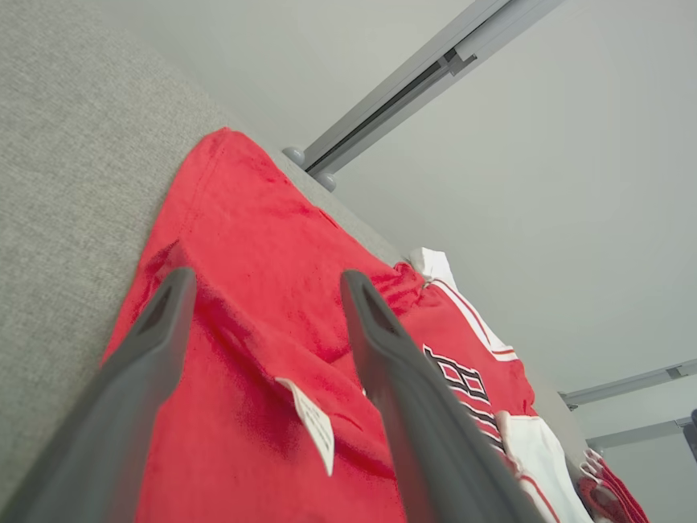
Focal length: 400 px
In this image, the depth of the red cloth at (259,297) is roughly 0.19m.
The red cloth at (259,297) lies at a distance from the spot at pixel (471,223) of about 0.63m.
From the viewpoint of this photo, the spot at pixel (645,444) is 1.13m away.
